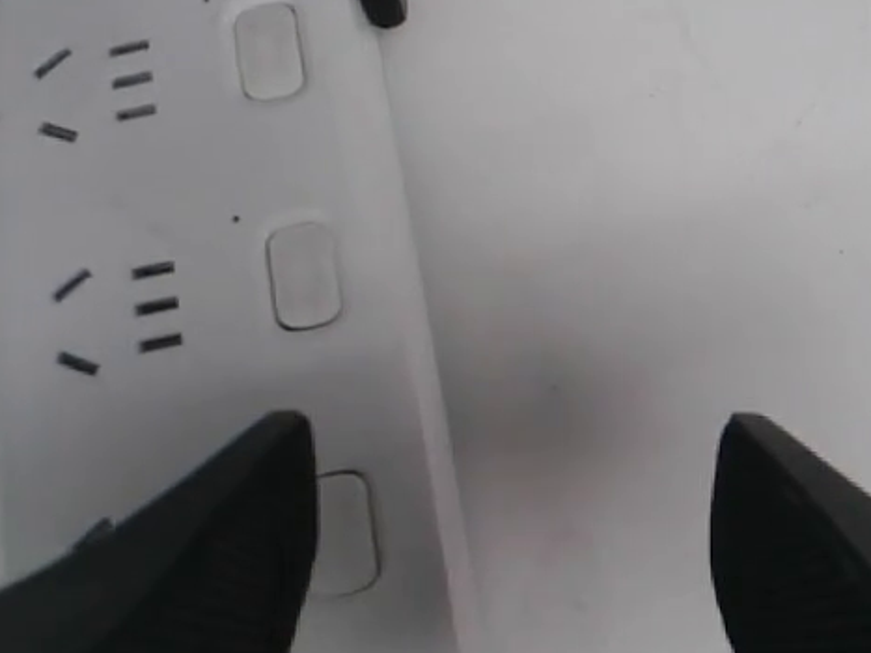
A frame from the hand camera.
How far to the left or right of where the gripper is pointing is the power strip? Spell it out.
Five centimetres left
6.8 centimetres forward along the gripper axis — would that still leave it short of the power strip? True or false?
False
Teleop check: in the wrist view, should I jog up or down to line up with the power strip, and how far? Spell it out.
Two centimetres up
